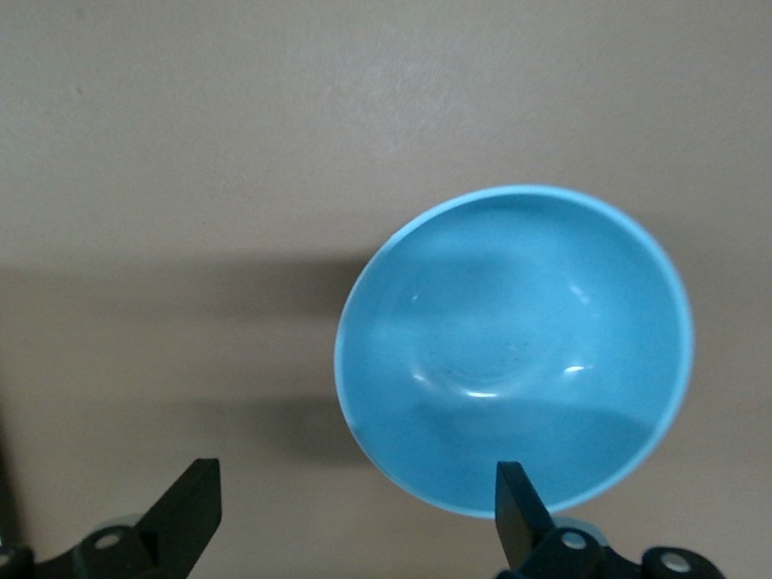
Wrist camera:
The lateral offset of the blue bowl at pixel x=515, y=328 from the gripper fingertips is 0.068 m to the right.
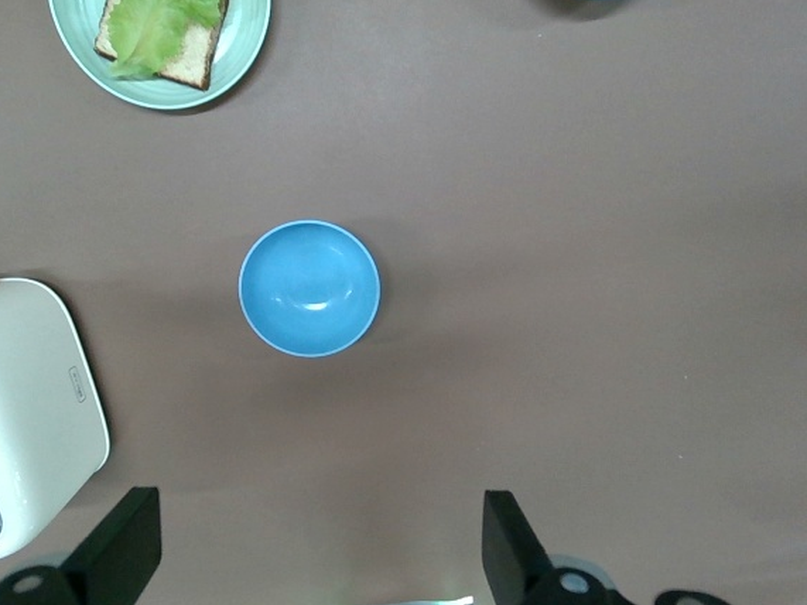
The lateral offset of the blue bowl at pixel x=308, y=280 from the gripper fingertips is 0.042 m to the left.
